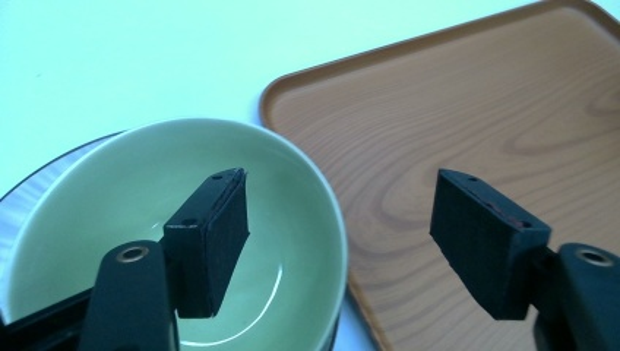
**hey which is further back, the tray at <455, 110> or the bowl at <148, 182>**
The more distant is the tray.

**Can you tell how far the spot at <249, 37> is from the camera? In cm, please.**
That's 27.2 cm.

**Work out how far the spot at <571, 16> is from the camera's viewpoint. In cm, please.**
Approximately 33.1 cm.

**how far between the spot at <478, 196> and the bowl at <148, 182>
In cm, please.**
I'd say 14.5 cm.

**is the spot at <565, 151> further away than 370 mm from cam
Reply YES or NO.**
NO

